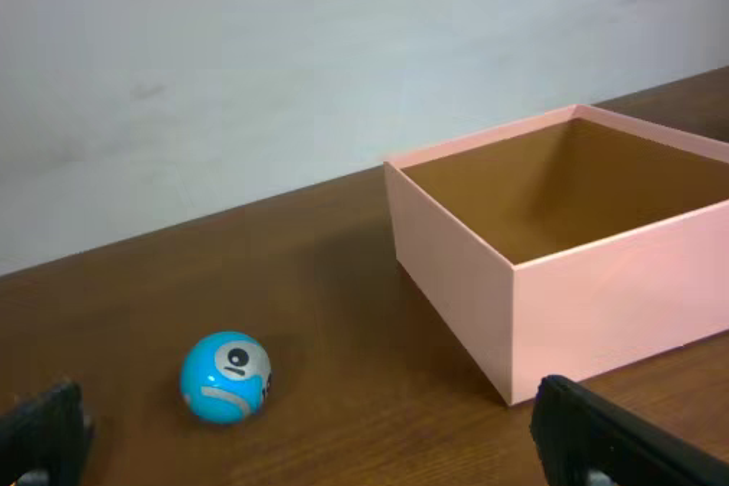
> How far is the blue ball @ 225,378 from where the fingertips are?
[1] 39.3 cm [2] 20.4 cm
2
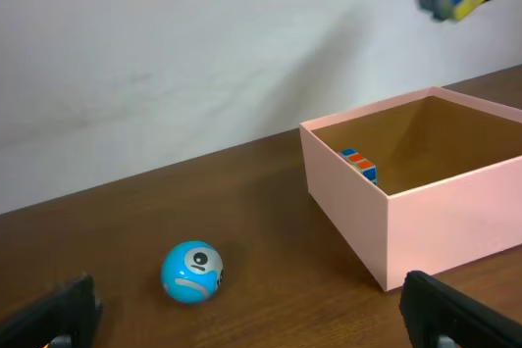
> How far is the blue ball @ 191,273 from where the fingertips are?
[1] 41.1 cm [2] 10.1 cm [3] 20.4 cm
3
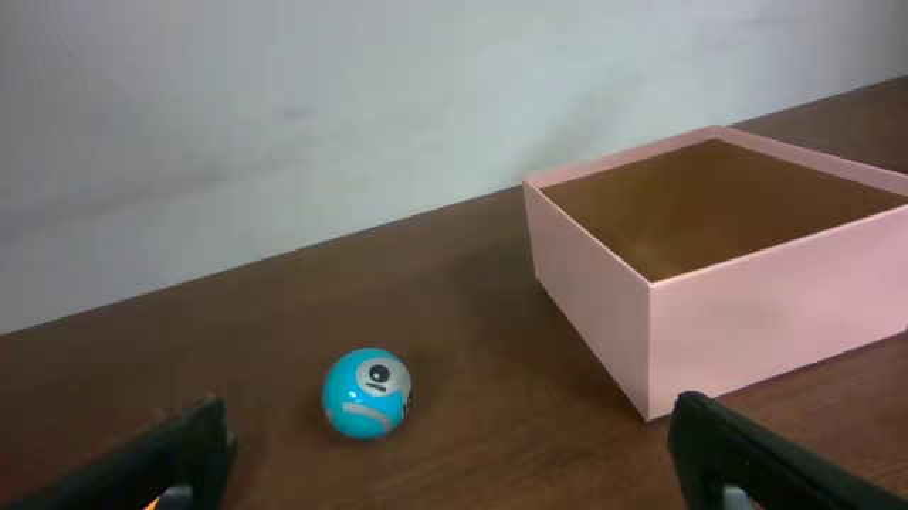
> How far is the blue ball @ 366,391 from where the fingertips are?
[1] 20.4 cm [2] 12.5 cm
1
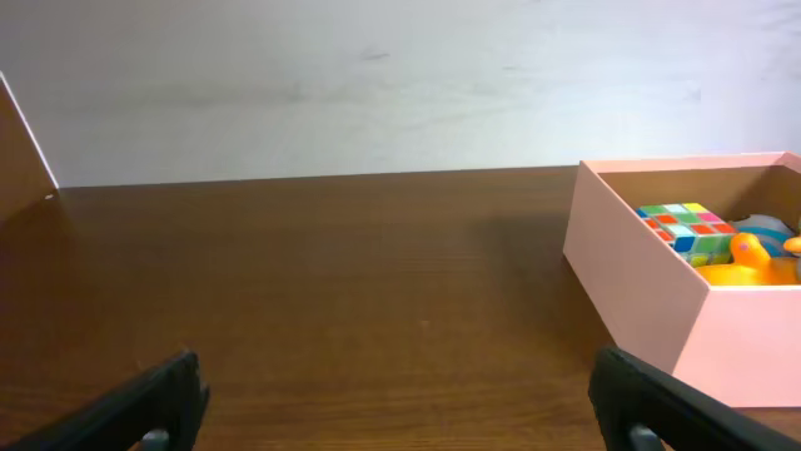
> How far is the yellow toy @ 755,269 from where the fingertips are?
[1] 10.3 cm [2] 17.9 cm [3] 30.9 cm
3
